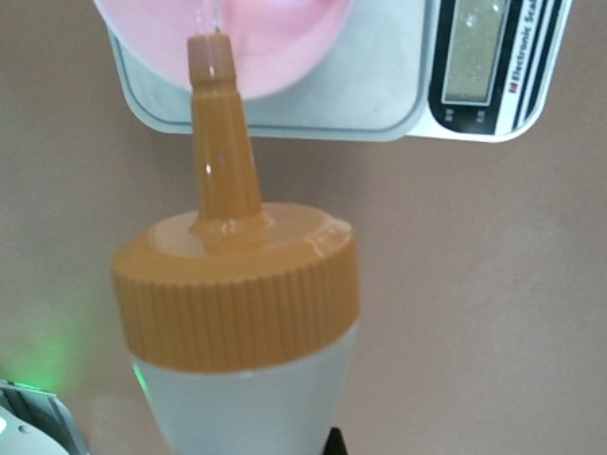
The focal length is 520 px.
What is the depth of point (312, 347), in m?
0.106
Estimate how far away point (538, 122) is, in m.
0.262
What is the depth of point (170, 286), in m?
0.098
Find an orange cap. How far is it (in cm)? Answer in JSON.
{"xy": [238, 284], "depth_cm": 9.6}
